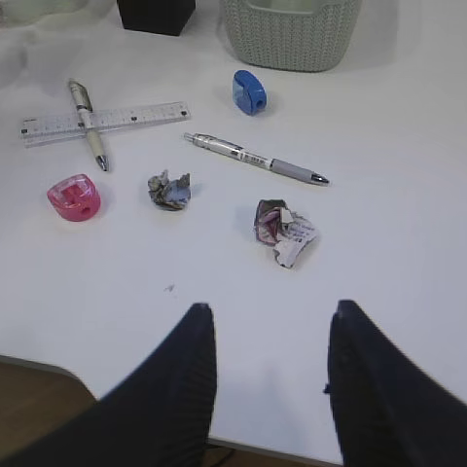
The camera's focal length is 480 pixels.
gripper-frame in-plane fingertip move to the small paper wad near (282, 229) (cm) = right 1, then down 10
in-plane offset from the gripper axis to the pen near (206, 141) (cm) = left 5, then down 5
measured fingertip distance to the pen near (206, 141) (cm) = 36
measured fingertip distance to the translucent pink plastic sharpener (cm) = 34
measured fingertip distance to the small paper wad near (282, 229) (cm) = 27
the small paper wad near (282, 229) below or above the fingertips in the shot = above
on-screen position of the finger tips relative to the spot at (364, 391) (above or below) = above
